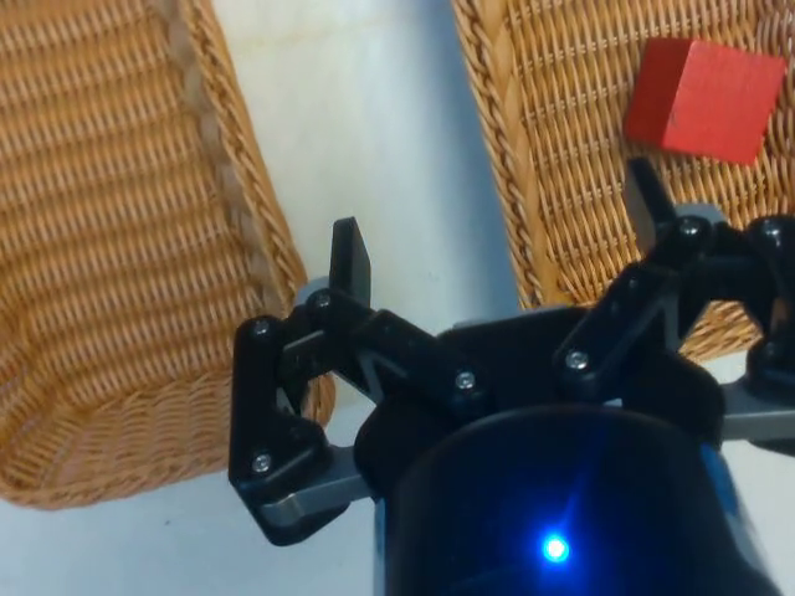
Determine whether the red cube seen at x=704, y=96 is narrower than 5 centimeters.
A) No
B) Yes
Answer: A
